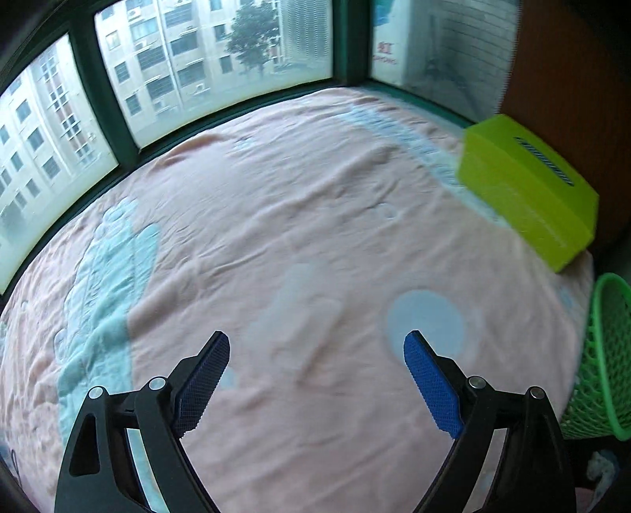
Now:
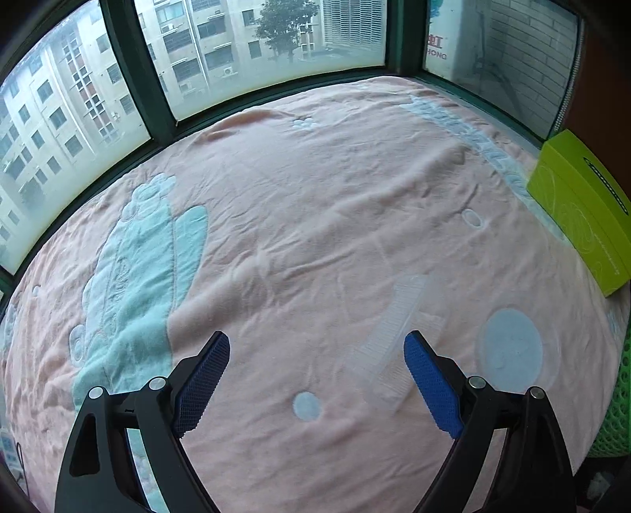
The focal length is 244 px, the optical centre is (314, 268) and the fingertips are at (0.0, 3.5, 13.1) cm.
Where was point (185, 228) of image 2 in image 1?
[143, 242]
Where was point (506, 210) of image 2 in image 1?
[427, 199]
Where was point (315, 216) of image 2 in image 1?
[240, 224]
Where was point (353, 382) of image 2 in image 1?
[261, 356]
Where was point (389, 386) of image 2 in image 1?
[291, 360]
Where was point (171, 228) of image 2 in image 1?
[132, 243]
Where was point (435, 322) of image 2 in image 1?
[334, 306]
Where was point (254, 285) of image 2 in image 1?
[188, 283]
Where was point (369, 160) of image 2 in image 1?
[293, 171]
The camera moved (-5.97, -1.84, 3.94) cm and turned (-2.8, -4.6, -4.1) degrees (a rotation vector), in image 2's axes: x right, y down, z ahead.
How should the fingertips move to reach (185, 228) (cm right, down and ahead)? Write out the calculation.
In image 1: (143, 242)
Lens distortion: too large to triangulate
Depth ~ 23.6 cm
Right of the camera ~ -14.1 cm
Down from the camera ~ -4.4 cm
Offset = (right, down, depth) - fingertips = (-14.1, -4.4, 23.6) - (0.0, 3.5, 13.1) = (-14.1, -7.9, 10.5) cm
Between the fingers? no
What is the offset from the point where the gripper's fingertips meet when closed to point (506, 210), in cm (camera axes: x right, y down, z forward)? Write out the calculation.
In image 1: (427, 199)
Lens distortion: too large to triangulate
Depth ~ 21.5 cm
Right of the camera ~ 22.6 cm
Down from the camera ~ -6.9 cm
Offset = (right, down, depth) - fingertips = (22.6, -6.9, 21.5) - (0.0, 3.5, 13.1) = (22.6, -10.4, 8.4) cm
Between the fingers? no
